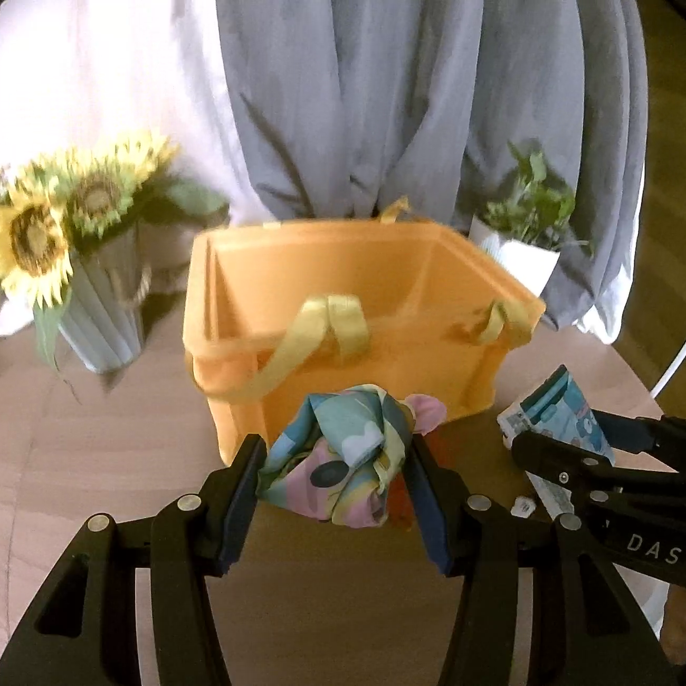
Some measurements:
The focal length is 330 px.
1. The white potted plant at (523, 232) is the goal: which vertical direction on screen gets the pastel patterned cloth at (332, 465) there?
Up
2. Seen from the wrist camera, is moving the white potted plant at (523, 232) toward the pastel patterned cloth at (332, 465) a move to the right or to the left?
Left
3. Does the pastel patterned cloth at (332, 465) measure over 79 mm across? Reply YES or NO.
NO
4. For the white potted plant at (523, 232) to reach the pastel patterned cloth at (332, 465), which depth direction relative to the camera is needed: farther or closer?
Closer
